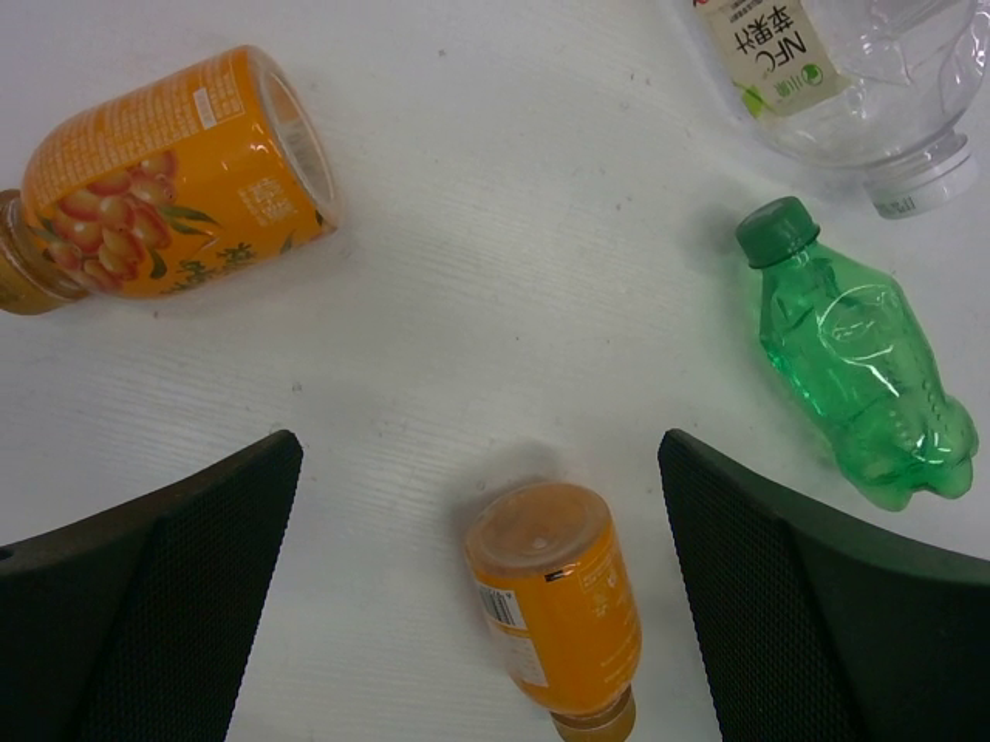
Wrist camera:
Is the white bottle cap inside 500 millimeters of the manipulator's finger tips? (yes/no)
yes
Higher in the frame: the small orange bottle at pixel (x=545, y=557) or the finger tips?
the finger tips
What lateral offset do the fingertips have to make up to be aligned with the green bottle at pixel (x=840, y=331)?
155 millimeters to the right
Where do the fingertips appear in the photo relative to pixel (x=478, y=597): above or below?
above
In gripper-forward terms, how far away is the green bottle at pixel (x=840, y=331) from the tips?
106 millimeters
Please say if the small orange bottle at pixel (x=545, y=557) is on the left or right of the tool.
right
